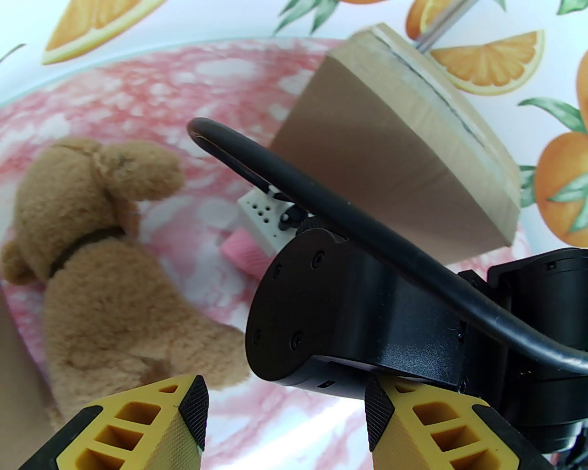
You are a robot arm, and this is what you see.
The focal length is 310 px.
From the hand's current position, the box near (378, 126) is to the right.
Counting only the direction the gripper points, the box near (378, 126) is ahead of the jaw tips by 178 mm.
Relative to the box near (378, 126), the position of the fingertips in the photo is lower.
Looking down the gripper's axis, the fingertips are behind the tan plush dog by 49 mm.
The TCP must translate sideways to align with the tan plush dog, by 82 mm to the left.
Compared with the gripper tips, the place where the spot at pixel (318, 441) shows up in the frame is lower.
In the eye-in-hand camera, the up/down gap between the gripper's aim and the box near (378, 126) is 57 mm up.
